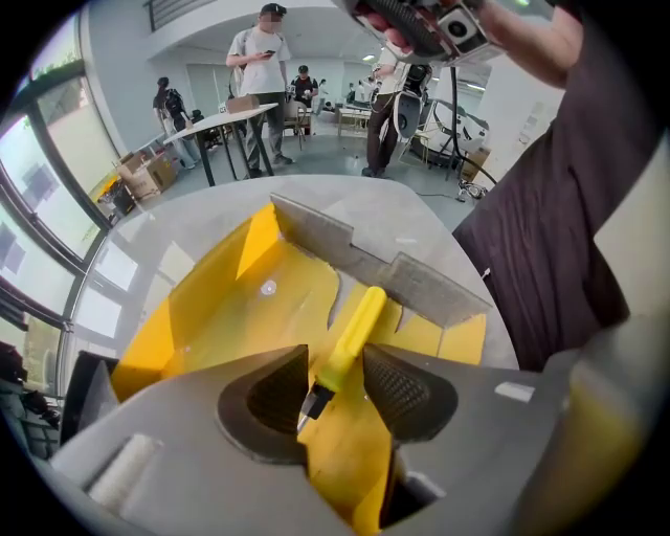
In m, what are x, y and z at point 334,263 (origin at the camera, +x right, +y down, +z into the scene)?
(0.000, -0.003, 0.148)

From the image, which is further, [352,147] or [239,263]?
[352,147]

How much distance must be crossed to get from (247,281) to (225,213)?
12.4 centimetres

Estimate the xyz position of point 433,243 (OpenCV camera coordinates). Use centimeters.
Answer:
(12.8, -3.0, 18.2)

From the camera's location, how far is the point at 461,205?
1.47 m

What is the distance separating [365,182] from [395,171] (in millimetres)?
1998

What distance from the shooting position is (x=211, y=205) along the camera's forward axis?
0.641ft

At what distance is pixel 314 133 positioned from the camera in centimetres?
256.4

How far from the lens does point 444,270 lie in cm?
16.0

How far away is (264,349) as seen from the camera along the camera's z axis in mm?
109

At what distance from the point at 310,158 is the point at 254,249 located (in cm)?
226.5

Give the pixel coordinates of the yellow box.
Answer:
[215,305]

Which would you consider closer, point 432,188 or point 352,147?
point 432,188

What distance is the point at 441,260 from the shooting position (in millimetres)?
168

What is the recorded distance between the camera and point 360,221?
0.19 metres

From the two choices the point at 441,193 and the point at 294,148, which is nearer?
the point at 441,193

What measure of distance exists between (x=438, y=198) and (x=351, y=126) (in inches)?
94.88

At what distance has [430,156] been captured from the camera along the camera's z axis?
1.89m
